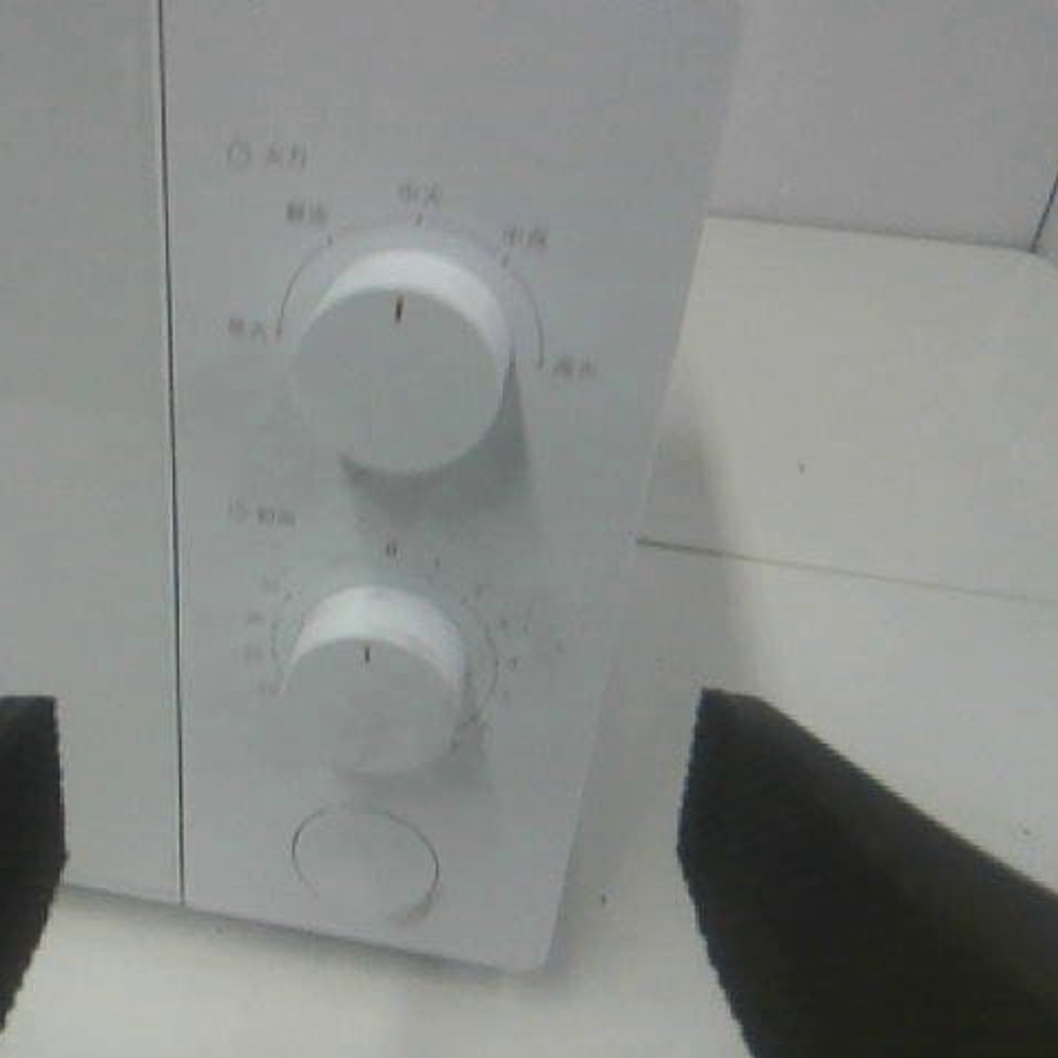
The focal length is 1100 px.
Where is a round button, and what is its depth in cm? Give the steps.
Position in the image: (366, 859)
Edge pixels: (300, 830), (432, 897)
Span in the image = √((432 − 300)² + (897 − 830)²) = 148 px
Real span ≈ 3.7 cm
Depth = focal length × real span ÷ span in the image = 1100 × 3.7 ÷ 148 = 27.5 cm
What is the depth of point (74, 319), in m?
0.216
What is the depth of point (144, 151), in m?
0.197
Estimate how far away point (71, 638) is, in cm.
25.5
